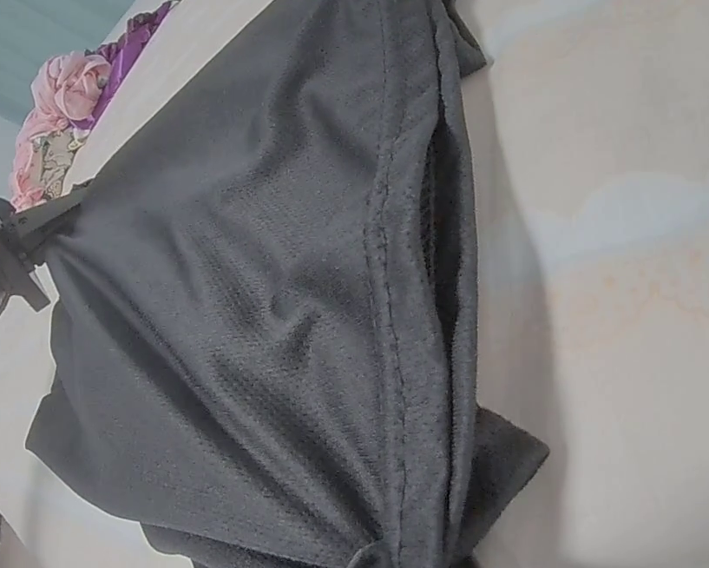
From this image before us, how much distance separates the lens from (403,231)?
98 mm

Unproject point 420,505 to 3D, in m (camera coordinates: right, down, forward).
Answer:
(0.012, 0.041, 0.076)

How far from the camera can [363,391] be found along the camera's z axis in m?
0.099

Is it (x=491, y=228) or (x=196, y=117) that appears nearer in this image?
(x=491, y=228)

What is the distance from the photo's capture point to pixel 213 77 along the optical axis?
184 millimetres

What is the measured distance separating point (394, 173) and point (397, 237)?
0.058 feet

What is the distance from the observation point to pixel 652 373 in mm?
69

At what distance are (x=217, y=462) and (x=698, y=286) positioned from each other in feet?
0.415

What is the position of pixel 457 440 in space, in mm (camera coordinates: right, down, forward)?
(19, 29, 79)

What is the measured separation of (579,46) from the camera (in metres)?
0.105

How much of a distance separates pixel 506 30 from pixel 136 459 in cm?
19.4

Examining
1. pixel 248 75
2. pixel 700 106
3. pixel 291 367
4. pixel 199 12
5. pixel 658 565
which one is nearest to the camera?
pixel 658 565

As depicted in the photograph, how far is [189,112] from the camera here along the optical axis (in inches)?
7.55

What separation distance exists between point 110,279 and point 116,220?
0.112 feet

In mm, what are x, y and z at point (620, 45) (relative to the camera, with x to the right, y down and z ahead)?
(66, -62, 96)

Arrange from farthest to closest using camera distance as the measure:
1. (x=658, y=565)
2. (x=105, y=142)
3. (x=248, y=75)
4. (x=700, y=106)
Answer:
(x=105, y=142)
(x=248, y=75)
(x=700, y=106)
(x=658, y=565)

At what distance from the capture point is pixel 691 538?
0.182 feet

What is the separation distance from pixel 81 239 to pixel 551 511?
0.858ft

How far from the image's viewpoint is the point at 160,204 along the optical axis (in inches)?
7.62

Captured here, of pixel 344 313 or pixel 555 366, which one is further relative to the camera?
pixel 344 313

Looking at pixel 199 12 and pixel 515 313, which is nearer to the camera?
pixel 515 313

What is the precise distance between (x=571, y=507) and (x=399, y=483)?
1.30 inches

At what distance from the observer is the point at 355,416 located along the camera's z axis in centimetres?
9.8
